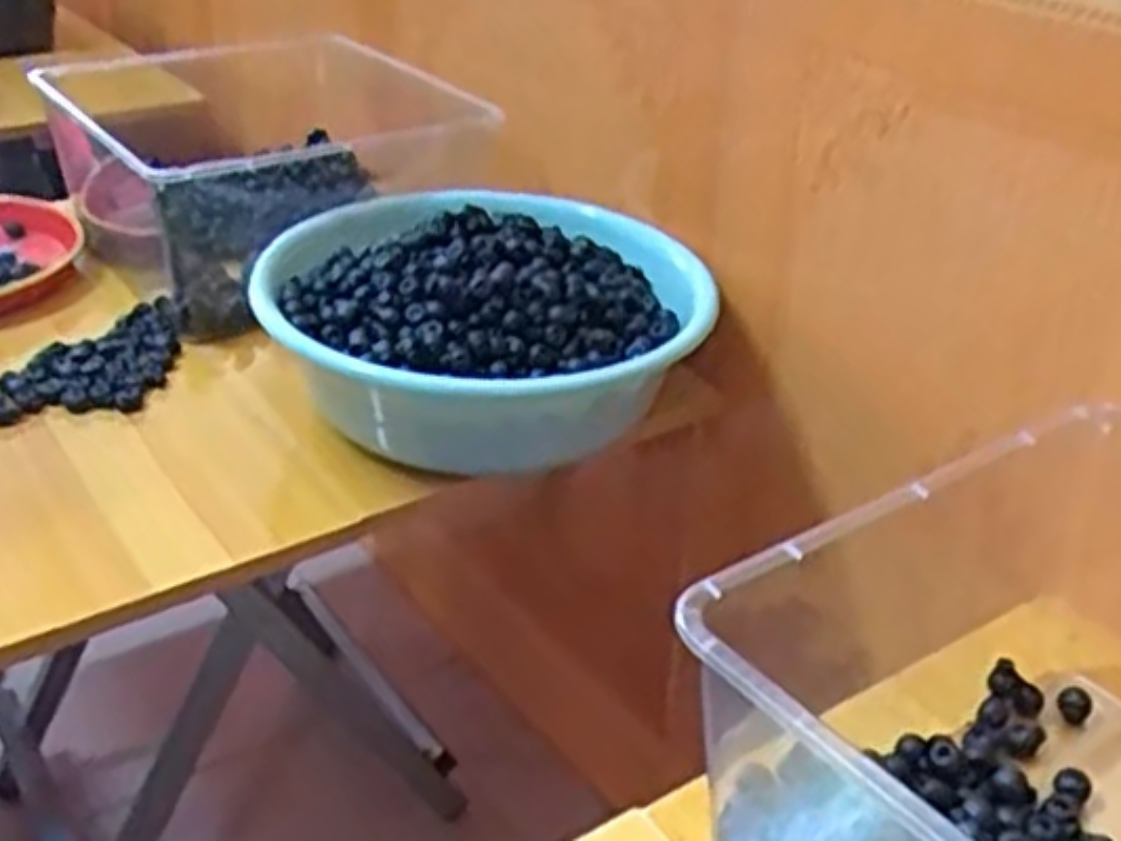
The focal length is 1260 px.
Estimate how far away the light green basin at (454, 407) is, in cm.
86.5
